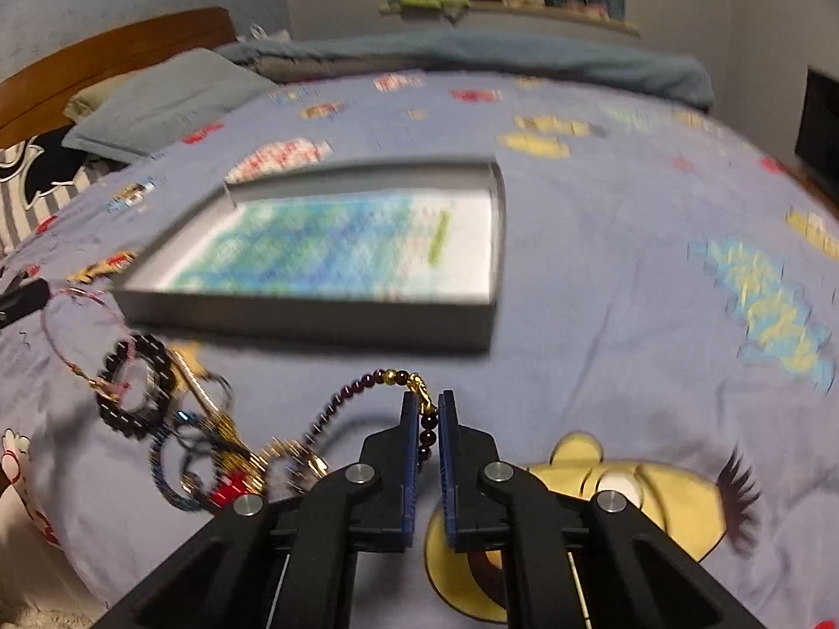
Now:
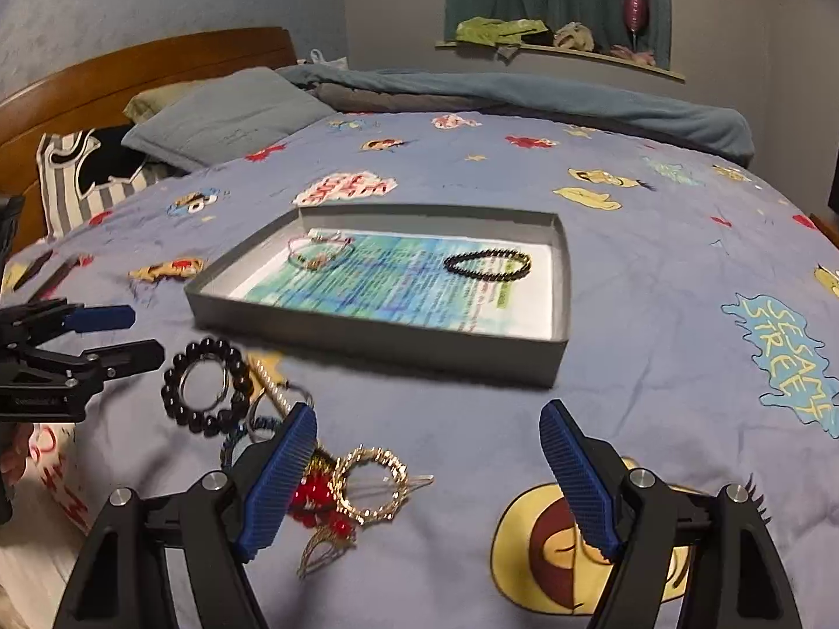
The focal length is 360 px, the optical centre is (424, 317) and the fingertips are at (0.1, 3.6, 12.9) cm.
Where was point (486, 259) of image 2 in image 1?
[417, 213]
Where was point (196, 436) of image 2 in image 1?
[129, 441]
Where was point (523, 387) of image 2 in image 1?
[453, 355]
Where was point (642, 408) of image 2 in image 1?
[600, 372]
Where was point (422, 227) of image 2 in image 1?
[352, 187]
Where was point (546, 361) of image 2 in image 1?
[476, 325]
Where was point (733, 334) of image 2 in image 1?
[703, 280]
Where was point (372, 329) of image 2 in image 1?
[290, 306]
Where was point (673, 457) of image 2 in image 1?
[639, 428]
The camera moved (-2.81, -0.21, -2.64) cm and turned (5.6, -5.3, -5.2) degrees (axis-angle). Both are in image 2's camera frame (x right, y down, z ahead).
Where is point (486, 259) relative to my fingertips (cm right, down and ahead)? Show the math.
Same point in image 1: (417, 213)
Lens distortion: small
With the camera's turn undone = (417, 213) rotated by (-5.6, 5.3, 5.2) degrees = (458, 251)
Shift in x = 458 - 486 = -28 px
Pixels from centre = 458 - 424 = 34 px
Depth = (focal length × move right - pixels from centre × move ahead) / shift = (360 × (-2.81) - 34 × (-2.64)) / (-28) = (-1011.6 - (-89.76)) / (-28) = -921.84 / (-28) = 32.9 cm
Right of the camera ≈ 5.8 cm
Down from the camera ≈ -5.4 cm
From the fingertips = (right, down, depth) - fingertips = (5.8, -5.4, 32.9) - (0.1, 3.6, 12.9) = (5.7, -9.0, 20.0) cm
If I closed now, would that point be between the fingertips? no
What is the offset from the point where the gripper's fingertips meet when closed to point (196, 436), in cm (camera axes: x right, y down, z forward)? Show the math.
Same point in image 1: (129, 441)
Lens distortion: too large to triangulate
Depth by eye ≈ 19.9 cm
Right of the camera ≈ -15.6 cm
Down from the camera ≈ 8.2 cm
From the fingertips = (right, down, depth) - fingertips = (-15.6, 8.2, 19.9) - (0.1, 3.6, 12.9) = (-15.7, 4.6, 7.0) cm
If I closed now, would that point be between the fingertips? no
